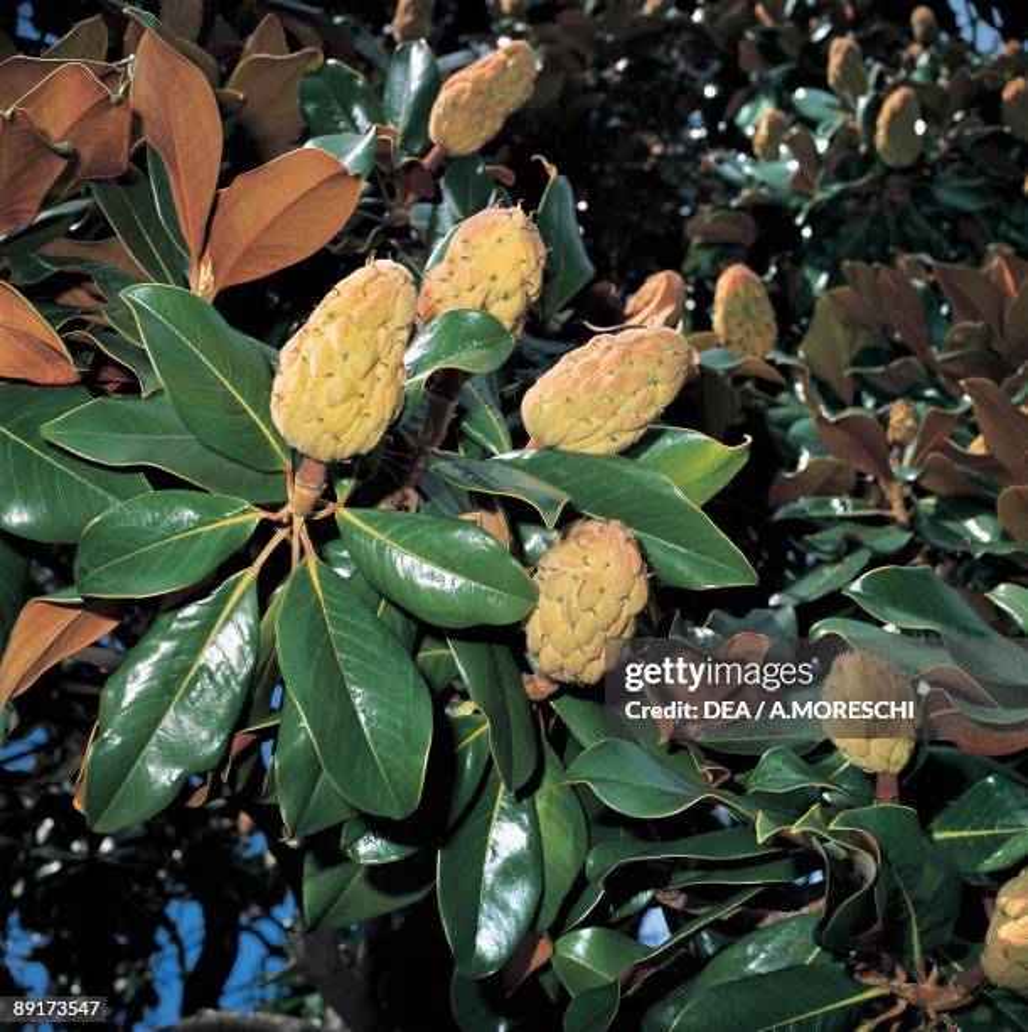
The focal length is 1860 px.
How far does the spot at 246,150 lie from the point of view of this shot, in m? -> approx. 1.164 m
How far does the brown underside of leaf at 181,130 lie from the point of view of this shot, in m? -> approx. 0.926 m
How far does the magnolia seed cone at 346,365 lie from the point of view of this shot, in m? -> approx. 0.777 m
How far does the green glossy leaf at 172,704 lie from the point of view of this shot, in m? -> approx. 0.835 m
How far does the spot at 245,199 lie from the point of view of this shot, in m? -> approx. 0.921 m
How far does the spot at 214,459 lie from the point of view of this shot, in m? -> approx. 0.846 m
